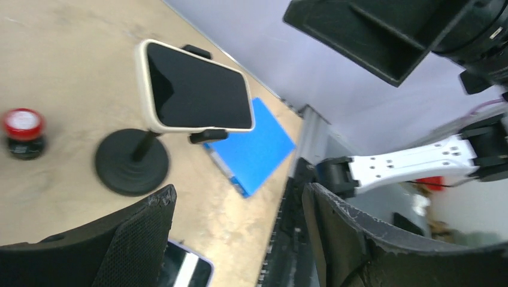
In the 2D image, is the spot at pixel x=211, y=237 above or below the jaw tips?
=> below
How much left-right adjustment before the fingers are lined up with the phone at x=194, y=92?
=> 2.0 in left
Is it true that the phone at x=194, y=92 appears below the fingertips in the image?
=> no
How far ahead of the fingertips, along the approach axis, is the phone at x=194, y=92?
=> roughly 4.5 in
